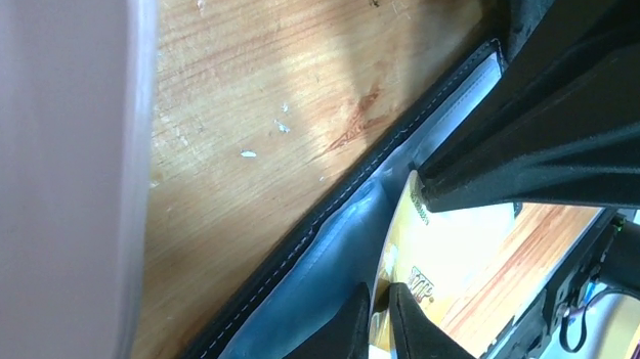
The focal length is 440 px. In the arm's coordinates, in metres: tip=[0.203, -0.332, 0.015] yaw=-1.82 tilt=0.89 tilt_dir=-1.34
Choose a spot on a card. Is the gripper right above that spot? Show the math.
Card: at (443, 252)
Spot straight below the gripper: (360, 273)
Gap right in the image ≈ 0.037 m
Gap up in the image ≈ -0.003 m
Image right, in the arm's axes = (cos(yaw), sin(yaw)) = (cos(-1.82), sin(-1.82)) = (-0.247, -0.969)
Image up, in the arm's axes = (-sin(yaw), cos(yaw)) = (0.969, -0.247)
Move = gap right * image right + gap up * image up = 0.037 * (-0.247, -0.969) + (-0.003) * (0.969, -0.247) = (-0.012, -0.035) m
Goal = tip + move = (0.203, -0.332) + (-0.012, -0.035) = (0.191, -0.367) m
Length of the move = sqrt((-0.012)^2 + (-0.035)^2) = 0.037 m
Lined up (within 0.02 m)? 0.037 >= 0.02, so no
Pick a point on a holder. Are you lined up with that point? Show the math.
Holder: at (341, 257)
Spot straight below the gripper: (360, 273)
Gap right in the image ≈ -0.013 m
Gap up in the image ≈ 0.015 m
Image right, in the arm's axes = (cos(yaw), sin(yaw)) = (cos(-1.82), sin(-1.82)) = (-0.247, -0.969)
Image up, in the arm's axes = (-sin(yaw), cos(yaw)) = (0.969, -0.247)
Move = gap right * image right + gap up * image up = -0.013 * (-0.247, -0.969) + 0.015 * (0.969, -0.247) = (0.018, 0.009) m
Goal = tip + move = (0.203, -0.332) + (0.018, 0.009) = (0.221, -0.323) m
Length of the move = sqrt(0.018^2 + 0.009^2) = 0.02012 m
Lined up (within 0.02 m)? 0.02012 >= 0.02, so no
